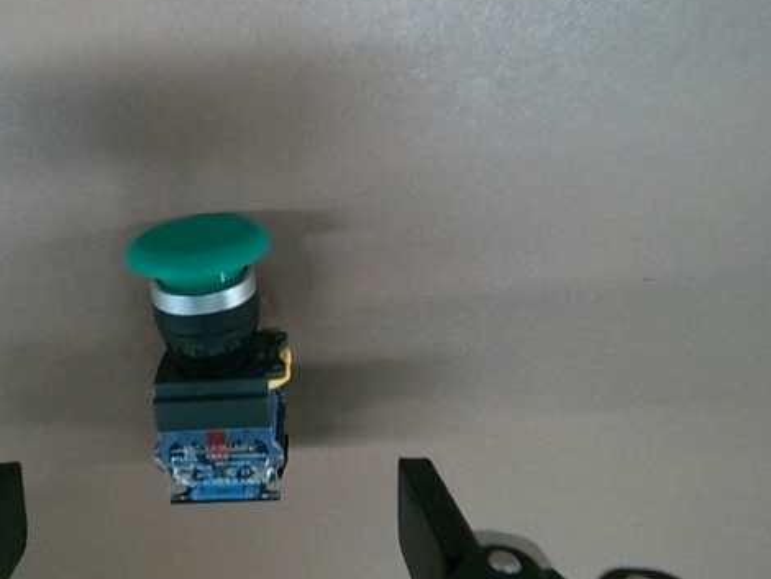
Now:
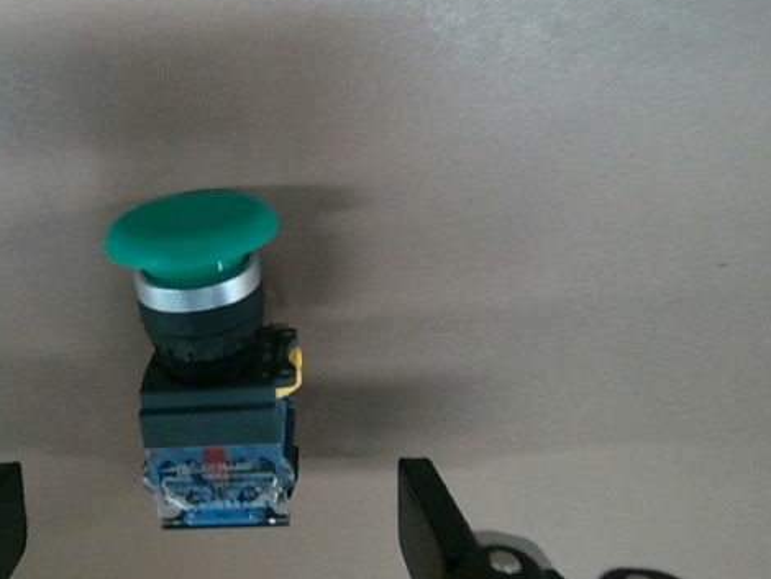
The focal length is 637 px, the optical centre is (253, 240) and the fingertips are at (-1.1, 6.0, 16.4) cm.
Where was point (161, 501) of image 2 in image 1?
[170, 478]
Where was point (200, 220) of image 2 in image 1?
[206, 238]
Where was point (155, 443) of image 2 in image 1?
[166, 427]
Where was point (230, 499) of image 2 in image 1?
[229, 477]
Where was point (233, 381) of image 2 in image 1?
[233, 374]
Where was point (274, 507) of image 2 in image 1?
[267, 484]
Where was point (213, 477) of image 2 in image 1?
[215, 457]
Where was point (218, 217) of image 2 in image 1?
[221, 236]
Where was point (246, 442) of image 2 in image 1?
[243, 426]
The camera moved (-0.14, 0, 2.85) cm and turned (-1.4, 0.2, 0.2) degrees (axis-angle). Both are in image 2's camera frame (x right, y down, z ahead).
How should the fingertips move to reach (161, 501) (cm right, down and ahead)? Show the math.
In image 1: (170, 478)
Lens distortion: small
Corrected for the turn = (170, 478) rotated by (1.4, -0.2, -0.2) degrees = (169, 461)
Parallax in y = 461 − 501 = -40 px
Pixels from centre = 461 − 240 = 221 px
Depth = (focal length × move down − pixels from centre × move ahead) / parallax = (637 × 0 − 221 × 2.85) / (-40) = (0 − 629.85) / (-40) = -629.85 / (-40) = 15.7 cm
Right of the camera = (x − centre x) × depth / focal length = (161 − 253) × 15.7 / 637 = -2.3 cm
Down from the camera = (y − centre y) × depth / focal length = (501 − 240) × 15.7 / 637 = 6.4 cm
Offset = (right, down, depth) − fingertips = (-2.3, 6.4, 15.7) − (-1.1, 6.0, 16.4) = (-1.2, 0.4, -0.7) cm
Between the fingers? yes
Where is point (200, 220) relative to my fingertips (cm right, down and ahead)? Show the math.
In image 1: (206, 238)
Lens distortion: small
Corrected for the turn = (206, 238) rotated by (1.4, -0.2, -0.2) degrees = (204, 223)
Parallax in x = 204 − 200 = 4 px, too small to triangulate
Depth by eye ≈ 14.5 cm
Right of the camera = (x − centre x) × depth / focal length = (200 − 253) × 14.5 / 637 = -1.2 cm
Down from the camera = (y − centre y) × depth / focal length = (220 − 240) × 14.5 / 637 = -0.5 cm
Offset = (right, down, depth) − fingertips = (-1.2, -0.5, 14.5) − (-1.1, 6.0, 16.4) = (-0.1, -6.5, -1.9) cm
Between the fingers? no
